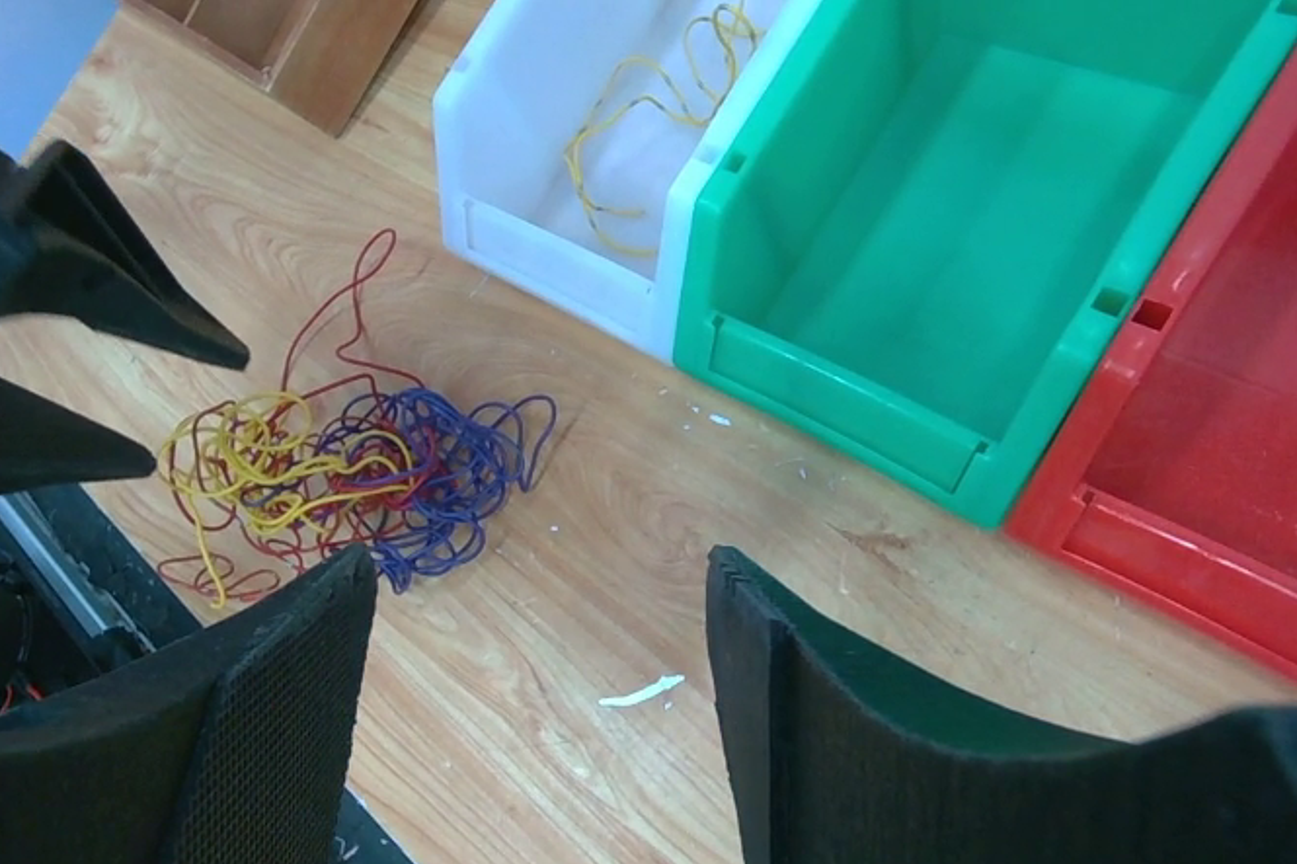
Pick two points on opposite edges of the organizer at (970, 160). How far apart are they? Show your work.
True span ≈ 12.1 cm
Edge pixels: (790, 53), (1147, 274)
Span in the image = √((1147 − 790)² + (274 − 53)²) = 420 px
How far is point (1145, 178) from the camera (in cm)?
28.4
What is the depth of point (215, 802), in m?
0.08
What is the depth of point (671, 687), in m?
0.31
